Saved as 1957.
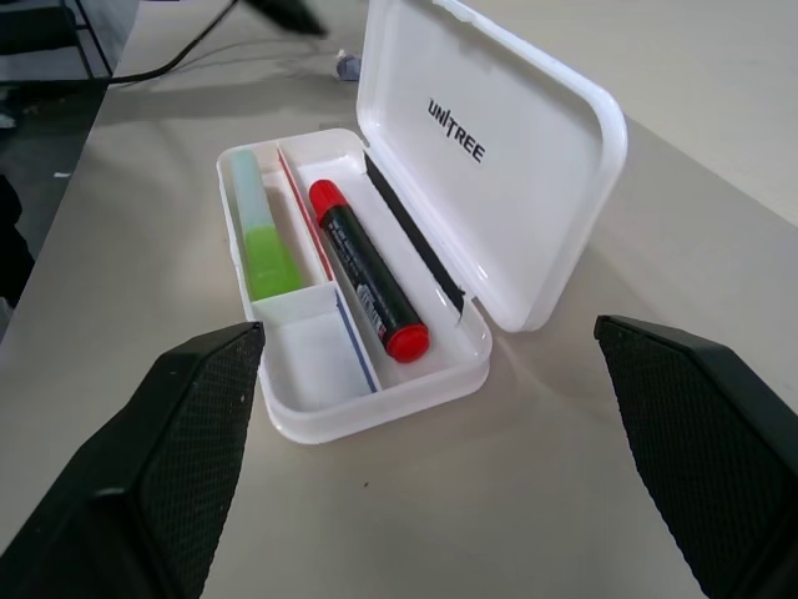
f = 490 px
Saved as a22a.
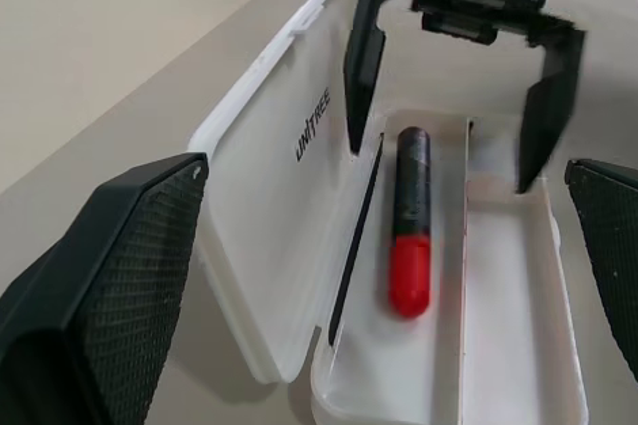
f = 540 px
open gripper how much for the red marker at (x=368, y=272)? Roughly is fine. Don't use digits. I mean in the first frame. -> fifteen millimetres
